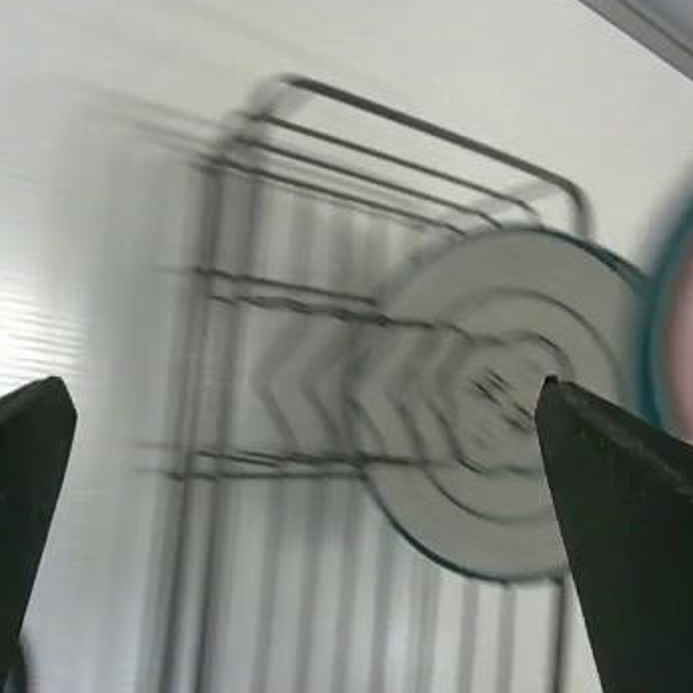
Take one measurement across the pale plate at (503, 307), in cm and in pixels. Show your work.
Physical span ≈ 19.6 cm
Edge pixels: (426, 553), (539, 231)
Span in the image = sqrt((539 - 426)^2 + (553 - 231)^2) = 341 px
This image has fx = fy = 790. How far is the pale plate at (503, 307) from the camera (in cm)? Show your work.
Distance from the camera = focal length * physical span / span in the image = 790 * 19.6 / 341 = 45.4 cm
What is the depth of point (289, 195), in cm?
48.3
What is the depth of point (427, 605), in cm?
54.6
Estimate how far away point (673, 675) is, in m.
0.091
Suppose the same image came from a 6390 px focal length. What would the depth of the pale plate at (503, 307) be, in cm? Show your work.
Distance from the camera = focal length * physical span / span in the image = 6390 * 19.6 / 341 = 367.3 cm
